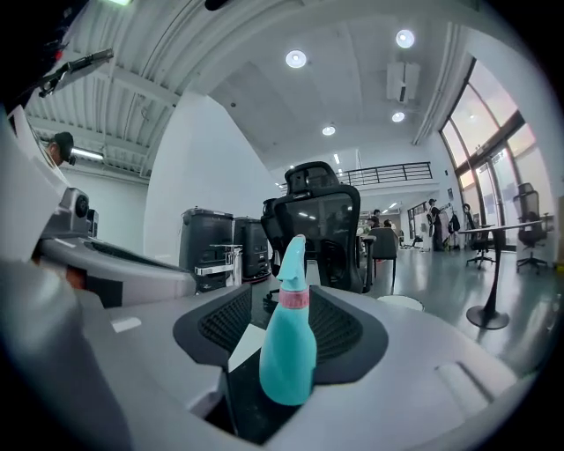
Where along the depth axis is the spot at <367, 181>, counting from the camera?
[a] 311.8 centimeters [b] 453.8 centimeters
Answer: [b] 453.8 centimeters
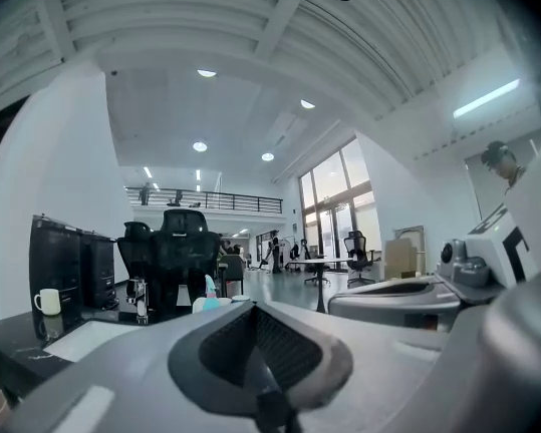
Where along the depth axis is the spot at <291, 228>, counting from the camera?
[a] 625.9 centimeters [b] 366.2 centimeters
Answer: [a] 625.9 centimeters
